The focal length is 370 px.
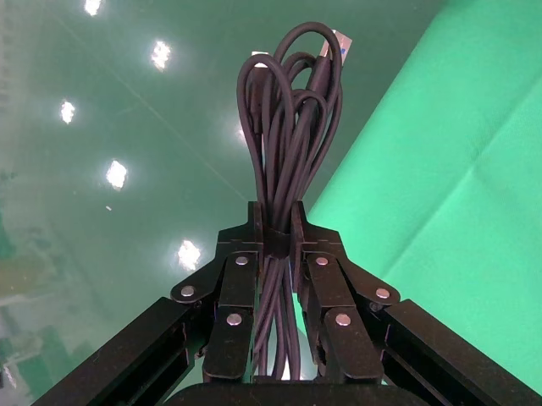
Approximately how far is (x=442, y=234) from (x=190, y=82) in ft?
1.36

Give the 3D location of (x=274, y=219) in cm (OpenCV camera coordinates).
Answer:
(0.1, 0.7, 16.1)

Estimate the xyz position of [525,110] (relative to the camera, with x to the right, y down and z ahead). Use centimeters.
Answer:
(22.5, -8.2, 33.5)

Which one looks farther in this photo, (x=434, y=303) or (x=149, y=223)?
(x=149, y=223)

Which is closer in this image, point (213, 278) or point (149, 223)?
point (213, 278)

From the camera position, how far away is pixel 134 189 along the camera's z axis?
2.274ft

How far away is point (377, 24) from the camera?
0.40 meters

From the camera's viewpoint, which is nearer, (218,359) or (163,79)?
(218,359)

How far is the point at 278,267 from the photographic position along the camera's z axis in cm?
16.1

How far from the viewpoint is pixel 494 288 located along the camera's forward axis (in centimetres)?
36.5

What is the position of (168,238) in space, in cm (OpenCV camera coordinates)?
(-18.3, 6.3, 65.1)

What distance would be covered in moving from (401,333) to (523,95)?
330mm

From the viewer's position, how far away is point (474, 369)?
0.08m

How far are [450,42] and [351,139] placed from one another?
13.3cm

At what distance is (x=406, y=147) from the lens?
0.40 meters

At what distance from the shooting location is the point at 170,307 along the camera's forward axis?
10.0 cm

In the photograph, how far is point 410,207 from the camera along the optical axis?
0.40 m

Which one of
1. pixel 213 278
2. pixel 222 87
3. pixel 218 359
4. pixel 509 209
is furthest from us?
pixel 222 87

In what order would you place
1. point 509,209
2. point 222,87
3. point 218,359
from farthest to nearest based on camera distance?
1. point 222,87
2. point 509,209
3. point 218,359

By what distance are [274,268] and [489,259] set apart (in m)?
0.29

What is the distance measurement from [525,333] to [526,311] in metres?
0.02

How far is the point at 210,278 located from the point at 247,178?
418mm

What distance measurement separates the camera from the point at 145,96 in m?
0.64
